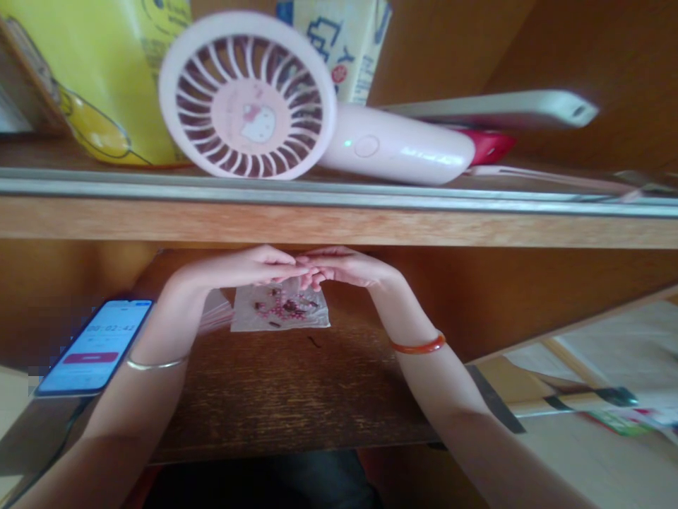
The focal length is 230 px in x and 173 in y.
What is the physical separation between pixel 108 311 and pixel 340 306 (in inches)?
15.09

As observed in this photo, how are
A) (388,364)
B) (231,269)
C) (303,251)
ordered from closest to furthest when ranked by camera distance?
1. (231,269)
2. (303,251)
3. (388,364)

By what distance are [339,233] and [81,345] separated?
392 mm

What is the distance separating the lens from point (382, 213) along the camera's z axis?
0.331 feet

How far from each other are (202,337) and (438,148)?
0.405 m

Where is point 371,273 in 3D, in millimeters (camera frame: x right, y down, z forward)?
(35, 30, 279)

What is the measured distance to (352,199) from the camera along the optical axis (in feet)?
0.313

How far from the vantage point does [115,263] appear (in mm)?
309

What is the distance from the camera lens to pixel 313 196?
0.090 m

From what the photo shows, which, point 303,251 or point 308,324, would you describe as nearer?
point 303,251

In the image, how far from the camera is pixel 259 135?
83 millimetres

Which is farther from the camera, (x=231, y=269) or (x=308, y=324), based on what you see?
(x=308, y=324)

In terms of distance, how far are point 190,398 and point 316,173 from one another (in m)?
0.372

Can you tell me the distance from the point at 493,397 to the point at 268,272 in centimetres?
38.6

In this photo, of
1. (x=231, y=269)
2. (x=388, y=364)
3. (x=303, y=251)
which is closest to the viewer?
(x=231, y=269)

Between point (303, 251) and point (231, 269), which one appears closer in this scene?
point (231, 269)

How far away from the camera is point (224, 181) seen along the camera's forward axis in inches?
3.52

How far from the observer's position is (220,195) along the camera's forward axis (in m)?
0.079

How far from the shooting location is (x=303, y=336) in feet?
1.202

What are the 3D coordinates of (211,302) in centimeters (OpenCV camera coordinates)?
(-21.9, 11.2, 35.2)

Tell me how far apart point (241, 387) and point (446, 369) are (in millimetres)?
254

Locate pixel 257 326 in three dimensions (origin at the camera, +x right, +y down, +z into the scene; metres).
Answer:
(-0.136, 0.162, 0.358)

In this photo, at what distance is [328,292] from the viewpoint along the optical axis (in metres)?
0.466
